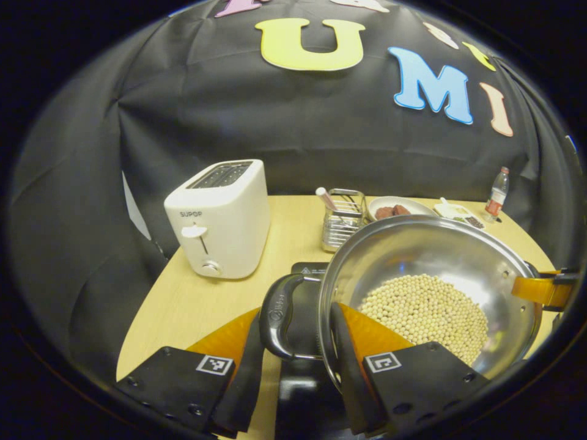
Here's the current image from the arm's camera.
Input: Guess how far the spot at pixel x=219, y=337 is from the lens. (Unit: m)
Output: It's 0.092 m away.
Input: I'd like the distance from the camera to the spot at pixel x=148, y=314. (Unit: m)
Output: 0.244 m or so.
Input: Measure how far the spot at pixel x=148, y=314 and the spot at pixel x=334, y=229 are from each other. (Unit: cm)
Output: That's roughly 42.0 cm.
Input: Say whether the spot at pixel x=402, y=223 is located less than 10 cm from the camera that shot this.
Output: no
